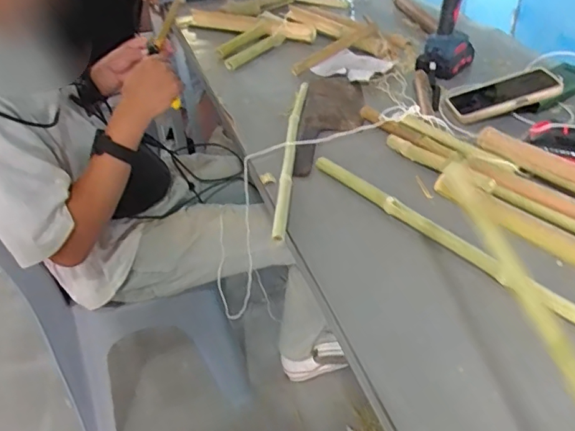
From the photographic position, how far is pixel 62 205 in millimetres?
772

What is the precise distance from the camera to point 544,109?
75.6 cm

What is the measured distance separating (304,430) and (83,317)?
1.876ft

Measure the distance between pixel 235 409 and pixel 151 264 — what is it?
19.60 inches

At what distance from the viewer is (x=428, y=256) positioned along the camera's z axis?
0.516 metres

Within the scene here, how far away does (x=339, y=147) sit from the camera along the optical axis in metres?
0.690

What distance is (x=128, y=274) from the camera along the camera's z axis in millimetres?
927

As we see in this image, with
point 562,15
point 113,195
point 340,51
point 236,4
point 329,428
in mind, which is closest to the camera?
point 113,195

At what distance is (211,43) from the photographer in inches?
42.23

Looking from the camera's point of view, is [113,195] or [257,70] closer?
[113,195]

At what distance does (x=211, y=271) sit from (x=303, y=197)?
429 millimetres

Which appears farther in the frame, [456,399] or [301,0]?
[301,0]

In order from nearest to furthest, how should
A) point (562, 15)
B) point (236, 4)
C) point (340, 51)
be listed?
1. point (340, 51)
2. point (236, 4)
3. point (562, 15)

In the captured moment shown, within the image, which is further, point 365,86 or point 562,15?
point 562,15

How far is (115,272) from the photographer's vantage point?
3.022 ft

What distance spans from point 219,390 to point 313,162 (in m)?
0.767

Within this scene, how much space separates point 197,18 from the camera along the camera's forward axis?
106.4 centimetres

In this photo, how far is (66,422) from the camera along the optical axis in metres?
1.357

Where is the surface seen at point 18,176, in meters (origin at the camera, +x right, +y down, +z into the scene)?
(-0.387, -0.056, 0.747)

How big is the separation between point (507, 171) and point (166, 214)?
0.626m

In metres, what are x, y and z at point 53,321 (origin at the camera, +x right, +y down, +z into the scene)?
(-0.473, 0.215, 1.043)

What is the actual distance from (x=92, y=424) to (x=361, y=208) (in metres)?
0.952

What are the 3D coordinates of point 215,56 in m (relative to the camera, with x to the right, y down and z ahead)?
(-0.131, -0.291, 0.918)
